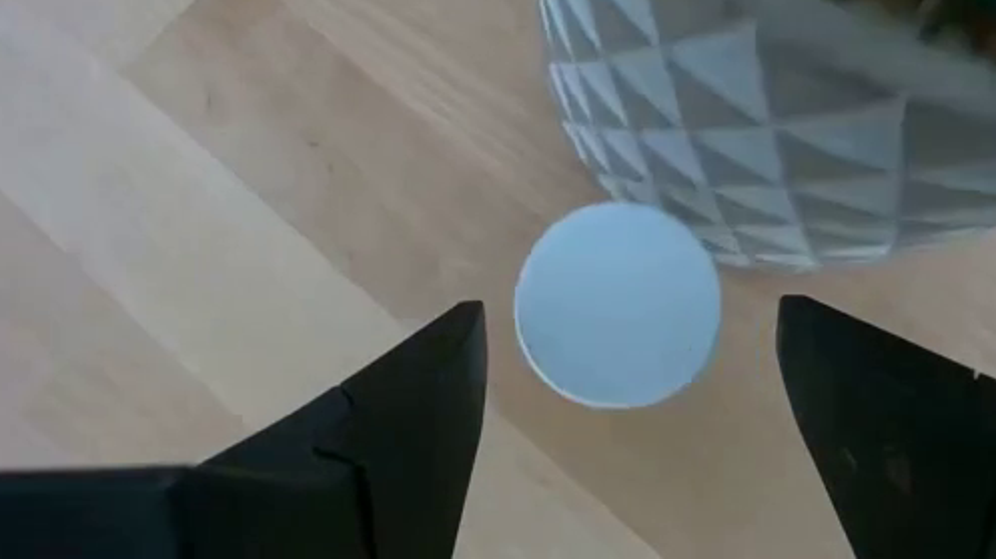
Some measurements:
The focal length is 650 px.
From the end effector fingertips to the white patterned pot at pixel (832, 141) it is 1.7 inches.
